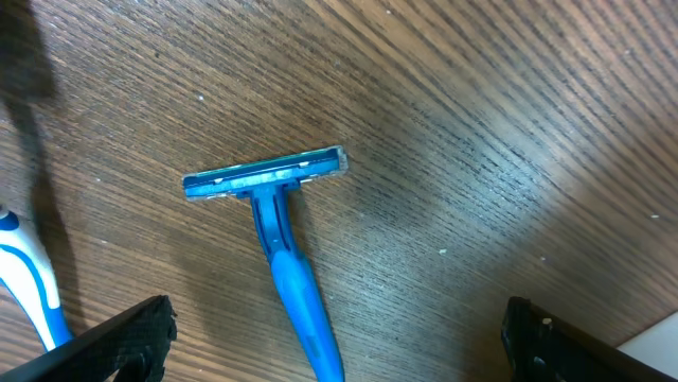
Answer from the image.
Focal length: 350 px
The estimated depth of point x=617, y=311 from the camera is 0.143 m.
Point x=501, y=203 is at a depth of 0.109 m.
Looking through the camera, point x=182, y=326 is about 0.130 m away.
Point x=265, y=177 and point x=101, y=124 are 0.045 m apart.
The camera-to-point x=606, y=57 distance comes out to 0.087 m.
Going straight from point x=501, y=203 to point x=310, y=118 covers 0.066 m.
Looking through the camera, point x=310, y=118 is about 0.091 m away.
